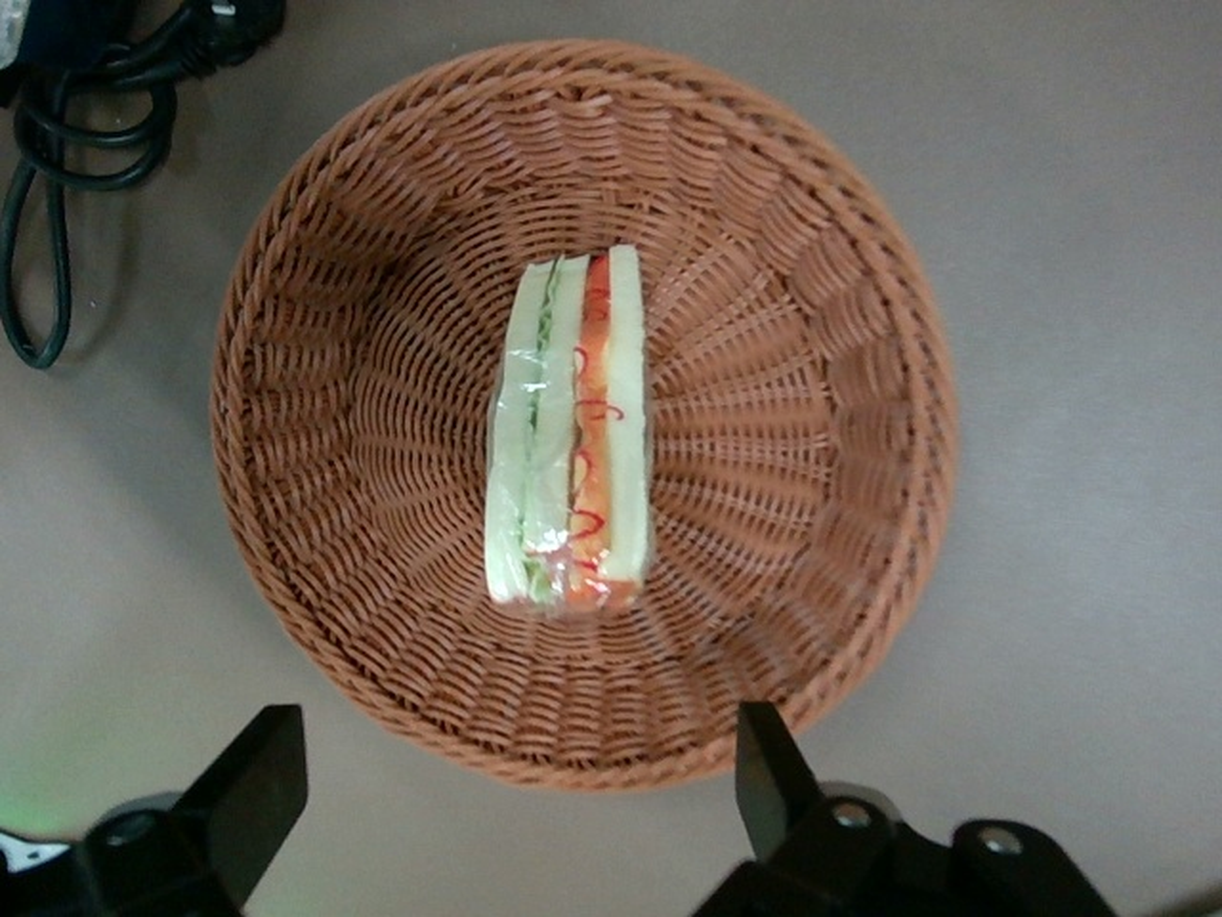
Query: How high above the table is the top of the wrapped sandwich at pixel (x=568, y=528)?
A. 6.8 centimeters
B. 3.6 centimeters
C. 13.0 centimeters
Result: C.
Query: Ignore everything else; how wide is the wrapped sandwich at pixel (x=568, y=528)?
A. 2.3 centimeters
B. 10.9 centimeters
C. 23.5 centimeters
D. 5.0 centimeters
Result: D.
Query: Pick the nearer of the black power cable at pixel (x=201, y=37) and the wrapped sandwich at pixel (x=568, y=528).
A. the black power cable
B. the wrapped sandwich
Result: B.
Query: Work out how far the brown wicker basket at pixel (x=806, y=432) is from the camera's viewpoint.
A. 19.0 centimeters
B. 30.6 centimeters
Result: B.
